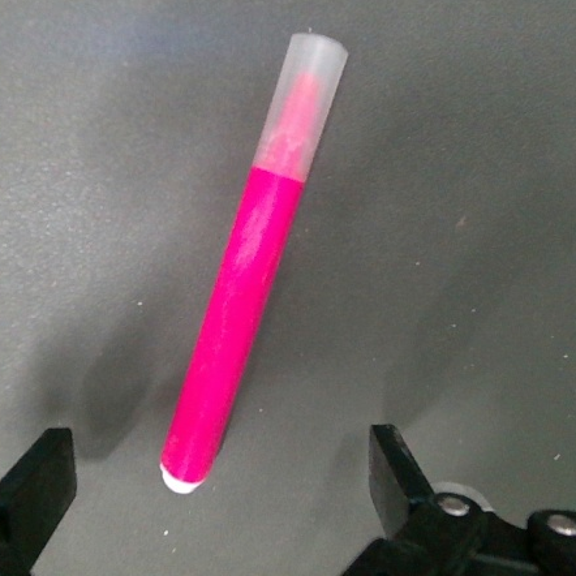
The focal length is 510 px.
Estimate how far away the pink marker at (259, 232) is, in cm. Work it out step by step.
True size ≈ 13.6 cm
Opposite edges: (177, 492), (322, 36)
Apparent size = sqrt((322 - 177)^2 + (492 - 36)^2) = 478 px
Distance from the camera = focal length * true size / apparent size = 510 * 13.6 / 478 = 14.5 cm
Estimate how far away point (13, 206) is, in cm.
13.9
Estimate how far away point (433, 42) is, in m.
0.141
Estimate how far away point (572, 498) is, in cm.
18.1
